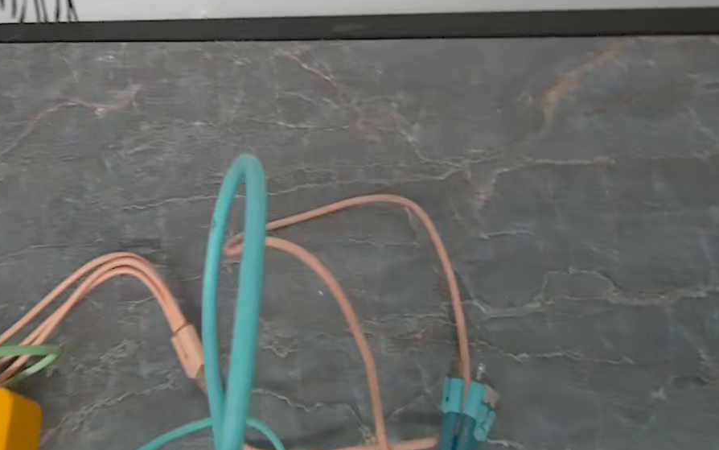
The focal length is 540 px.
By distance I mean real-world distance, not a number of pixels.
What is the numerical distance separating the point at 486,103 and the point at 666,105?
0.292 feet

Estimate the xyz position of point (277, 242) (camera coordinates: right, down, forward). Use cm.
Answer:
(-4.8, 0.9, 29.6)

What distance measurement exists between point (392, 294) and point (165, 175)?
0.149m

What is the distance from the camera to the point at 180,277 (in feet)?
0.939

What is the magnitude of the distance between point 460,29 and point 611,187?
0.131 metres

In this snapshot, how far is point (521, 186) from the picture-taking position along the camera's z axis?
0.319 m

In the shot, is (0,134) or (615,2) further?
(615,2)

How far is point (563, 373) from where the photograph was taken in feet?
0.909

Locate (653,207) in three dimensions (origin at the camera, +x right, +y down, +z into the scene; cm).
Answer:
(13.7, -0.9, 31.6)

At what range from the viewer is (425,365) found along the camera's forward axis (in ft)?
0.899

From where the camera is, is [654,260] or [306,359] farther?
[654,260]

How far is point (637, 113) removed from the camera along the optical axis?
342mm

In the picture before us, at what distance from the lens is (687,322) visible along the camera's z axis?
290 mm

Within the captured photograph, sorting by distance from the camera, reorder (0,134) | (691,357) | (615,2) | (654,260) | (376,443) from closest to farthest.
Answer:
(376,443) < (691,357) < (654,260) < (0,134) < (615,2)

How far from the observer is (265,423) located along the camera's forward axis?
257 mm

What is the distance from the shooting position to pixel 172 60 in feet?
1.167

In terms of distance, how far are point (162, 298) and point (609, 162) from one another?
245 millimetres

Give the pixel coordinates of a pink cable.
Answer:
[355,325]
